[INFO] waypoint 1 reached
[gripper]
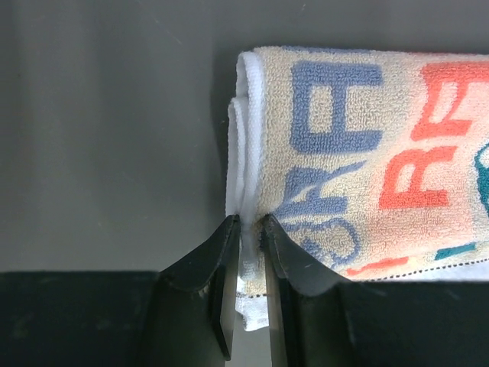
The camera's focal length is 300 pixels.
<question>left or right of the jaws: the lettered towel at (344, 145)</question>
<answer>I'm going with right.</answer>
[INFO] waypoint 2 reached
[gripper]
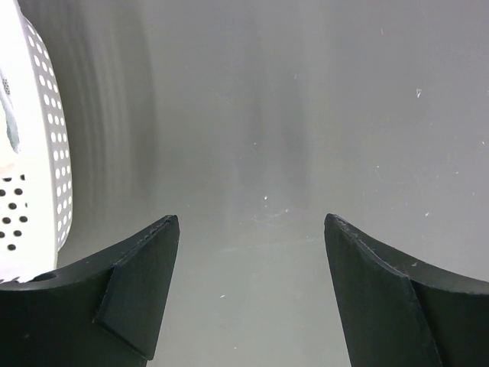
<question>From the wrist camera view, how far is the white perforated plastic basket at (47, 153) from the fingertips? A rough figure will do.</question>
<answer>It's 0.10 meters.</answer>
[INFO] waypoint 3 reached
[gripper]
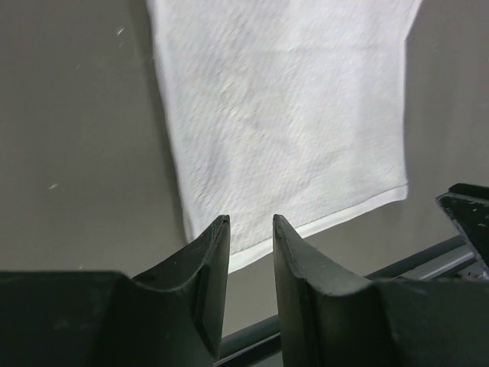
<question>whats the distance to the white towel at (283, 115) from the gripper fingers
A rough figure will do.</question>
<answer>Looks like 0.11 meters.</answer>
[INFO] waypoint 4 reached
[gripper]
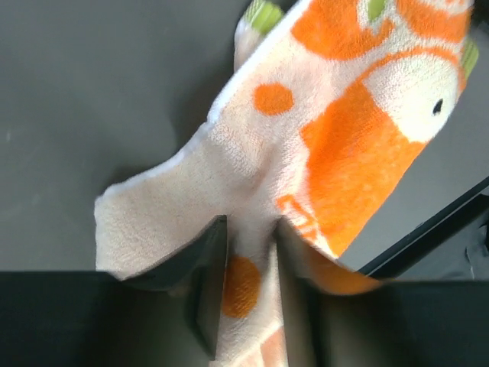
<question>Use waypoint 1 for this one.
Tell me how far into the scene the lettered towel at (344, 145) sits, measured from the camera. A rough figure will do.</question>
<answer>Depth: 0.13 meters.</answer>
